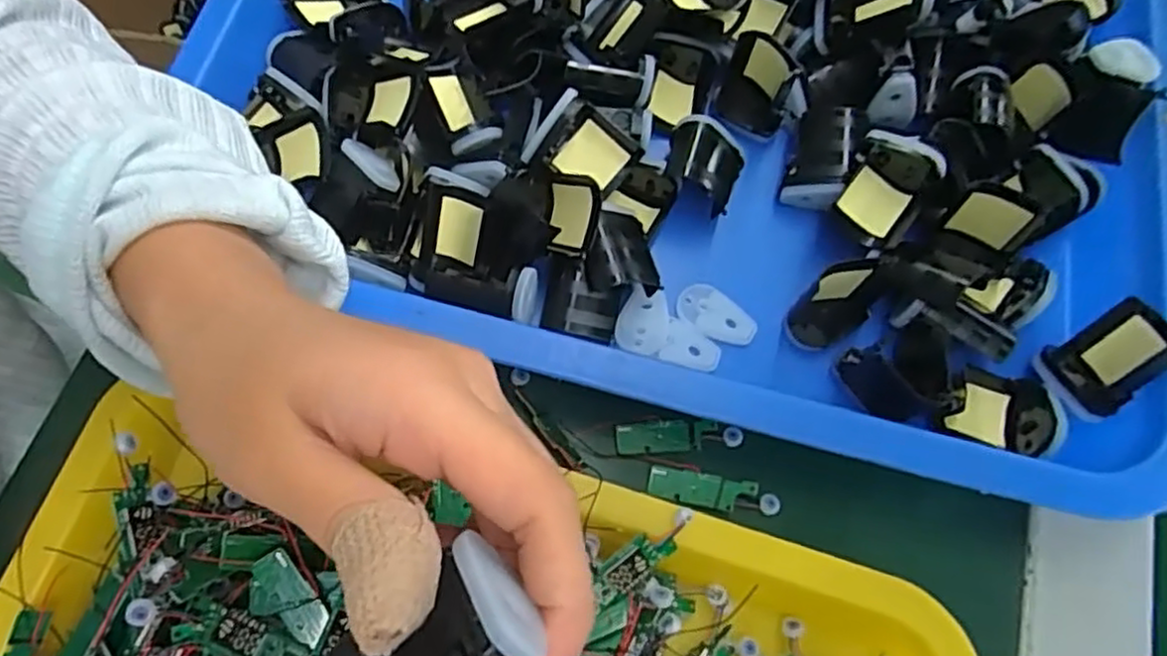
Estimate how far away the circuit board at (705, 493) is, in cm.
28.3
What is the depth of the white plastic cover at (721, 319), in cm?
30.3
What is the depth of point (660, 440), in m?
0.288
